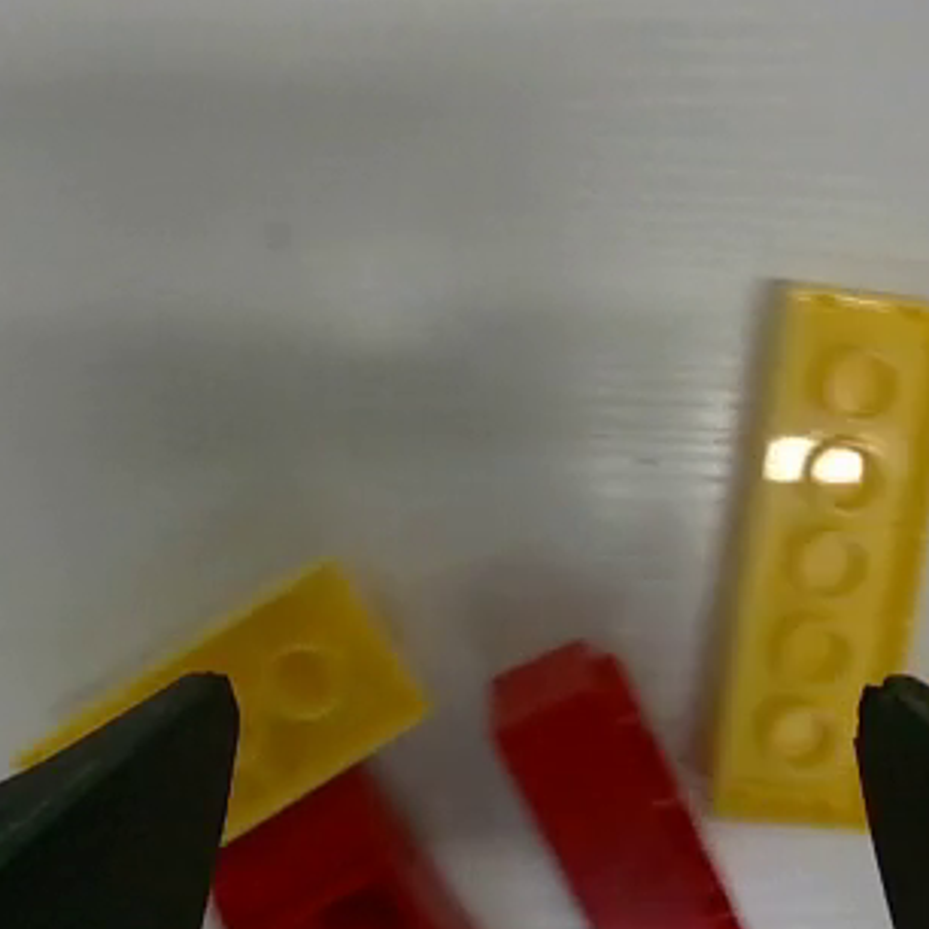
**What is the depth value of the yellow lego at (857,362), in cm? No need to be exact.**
That's 21 centimetres.

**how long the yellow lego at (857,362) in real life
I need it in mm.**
I make the yellow lego at (857,362) about 97 millimetres.

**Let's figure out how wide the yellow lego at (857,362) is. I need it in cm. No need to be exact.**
Maybe 3 centimetres.

